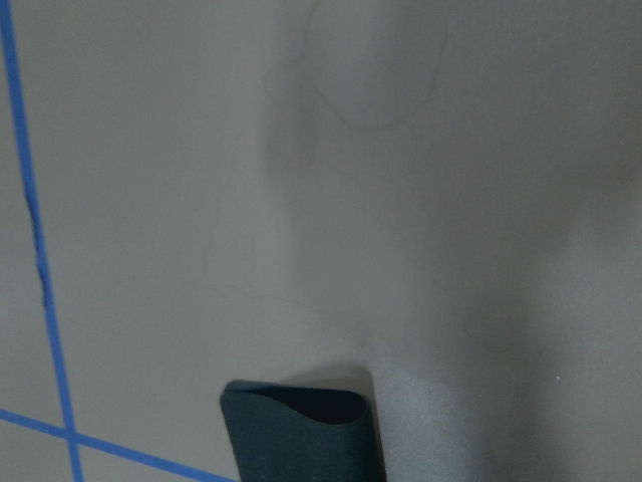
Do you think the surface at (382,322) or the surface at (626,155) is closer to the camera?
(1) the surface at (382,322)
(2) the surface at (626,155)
(2)
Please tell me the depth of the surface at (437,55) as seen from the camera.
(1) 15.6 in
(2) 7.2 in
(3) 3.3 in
(2)
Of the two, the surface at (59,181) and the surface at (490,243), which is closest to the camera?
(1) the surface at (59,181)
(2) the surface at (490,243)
(2)
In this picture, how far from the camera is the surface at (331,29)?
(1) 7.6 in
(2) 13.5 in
(1)
